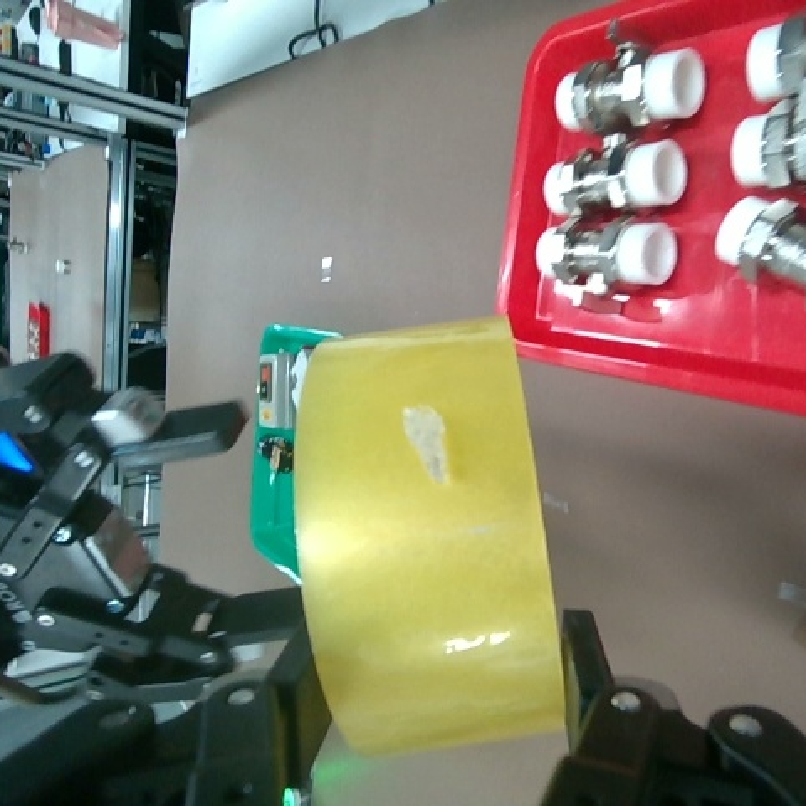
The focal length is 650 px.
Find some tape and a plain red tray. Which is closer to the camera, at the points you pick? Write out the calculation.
Tape: at (422, 549), depth: about 13.0 cm
Plain red tray: at (732, 340), depth: about 42.4 cm
Compare the depths: 13.0 < 42.4
Closer: tape
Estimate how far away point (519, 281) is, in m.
0.55
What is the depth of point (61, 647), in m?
0.27
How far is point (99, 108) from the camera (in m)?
1.17
